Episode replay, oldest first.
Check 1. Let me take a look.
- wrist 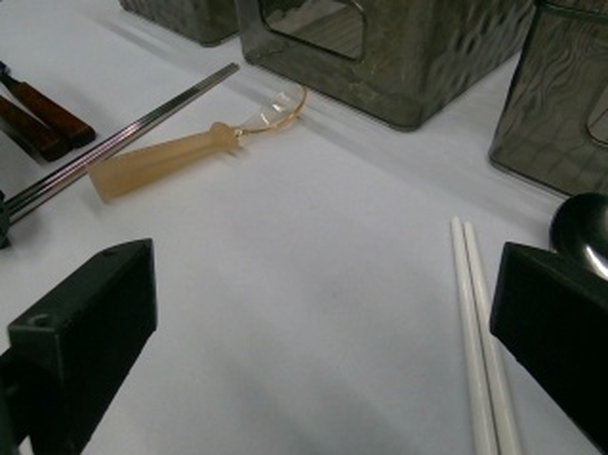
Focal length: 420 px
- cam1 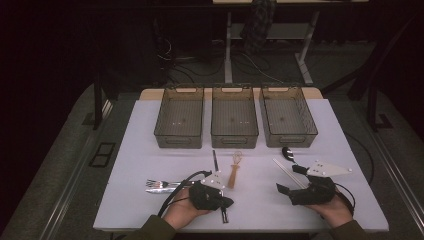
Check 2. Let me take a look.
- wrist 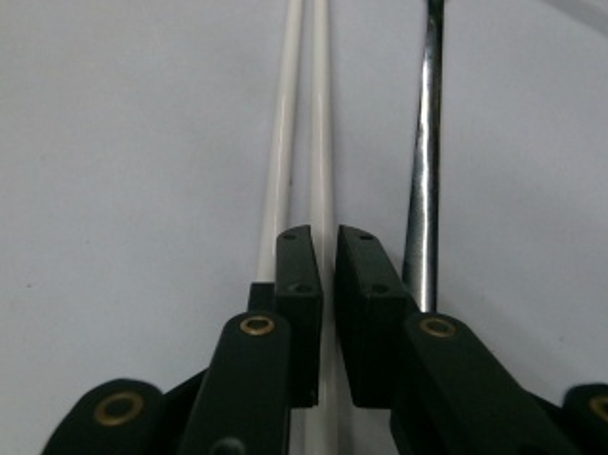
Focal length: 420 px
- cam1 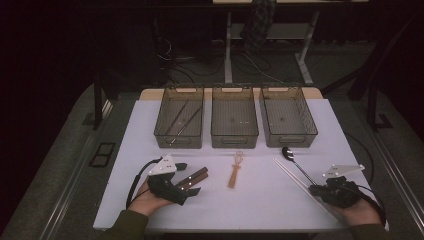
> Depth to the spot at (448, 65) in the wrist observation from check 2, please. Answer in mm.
The spot at (448, 65) in the wrist observation from check 2 sits about 135 millimetres away.
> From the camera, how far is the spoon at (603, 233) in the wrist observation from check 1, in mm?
About 163 millimetres.
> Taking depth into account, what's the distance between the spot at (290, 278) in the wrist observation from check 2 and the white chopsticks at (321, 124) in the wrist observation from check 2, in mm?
Around 65 millimetres, point to point.
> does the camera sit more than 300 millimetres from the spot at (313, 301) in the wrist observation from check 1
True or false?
false
